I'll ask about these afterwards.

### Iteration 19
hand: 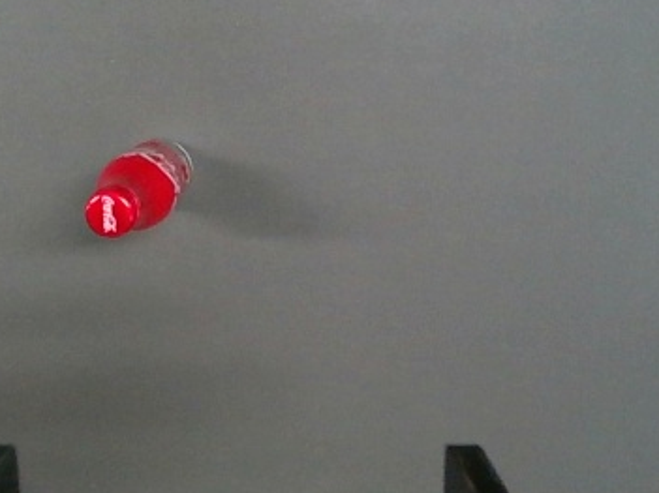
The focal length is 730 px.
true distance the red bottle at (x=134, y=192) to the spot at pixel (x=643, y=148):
17 inches

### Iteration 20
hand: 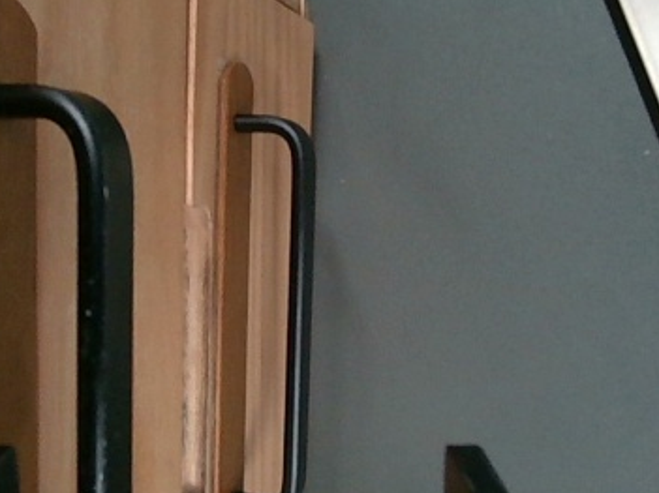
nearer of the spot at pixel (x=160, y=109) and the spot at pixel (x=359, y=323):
the spot at pixel (x=160, y=109)
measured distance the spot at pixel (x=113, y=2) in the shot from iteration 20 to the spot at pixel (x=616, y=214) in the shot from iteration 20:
11 inches
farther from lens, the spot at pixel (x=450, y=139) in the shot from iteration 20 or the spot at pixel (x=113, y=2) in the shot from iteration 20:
the spot at pixel (x=450, y=139) in the shot from iteration 20
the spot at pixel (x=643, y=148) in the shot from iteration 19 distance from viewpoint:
24 inches
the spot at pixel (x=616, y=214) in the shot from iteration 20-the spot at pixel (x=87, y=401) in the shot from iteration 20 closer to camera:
the spot at pixel (x=87, y=401) in the shot from iteration 20
